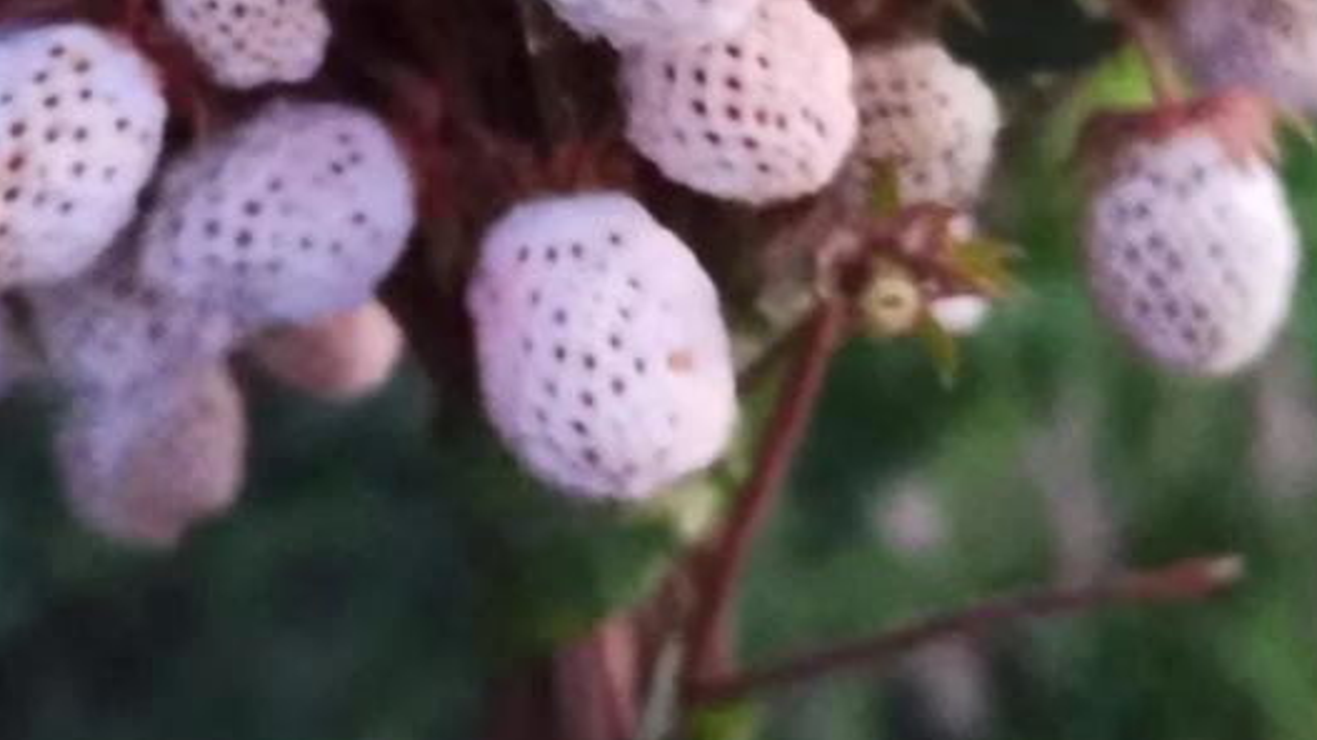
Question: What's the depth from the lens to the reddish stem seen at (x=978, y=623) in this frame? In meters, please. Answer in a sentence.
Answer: The camera is separated from the reddish stem seen at (x=978, y=623) by 0.168 m.

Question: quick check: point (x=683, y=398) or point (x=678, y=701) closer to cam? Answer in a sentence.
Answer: Looking at point (x=683, y=398) and point (x=678, y=701), what sits nearer the lens is point (x=683, y=398).

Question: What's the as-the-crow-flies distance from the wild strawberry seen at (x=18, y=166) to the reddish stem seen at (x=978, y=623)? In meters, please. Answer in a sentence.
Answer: The wild strawberry seen at (x=18, y=166) and the reddish stem seen at (x=978, y=623) are 0.057 m apart.

